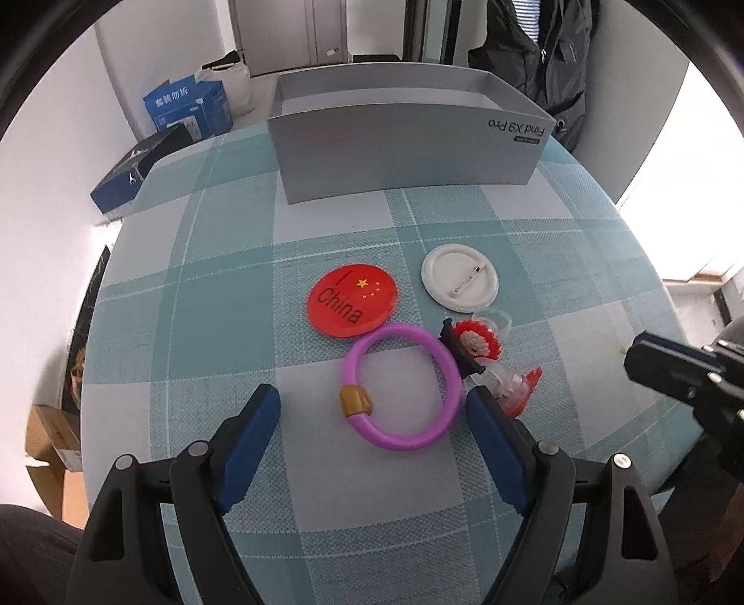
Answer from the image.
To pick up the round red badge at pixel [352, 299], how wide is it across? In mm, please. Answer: 43 millimetres
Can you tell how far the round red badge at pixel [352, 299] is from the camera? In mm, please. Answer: 130 millimetres
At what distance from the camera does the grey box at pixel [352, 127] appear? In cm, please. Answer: 13 centimetres
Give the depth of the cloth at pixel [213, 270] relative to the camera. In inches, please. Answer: 6 inches
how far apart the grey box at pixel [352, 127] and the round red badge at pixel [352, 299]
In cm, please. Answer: 9 centimetres
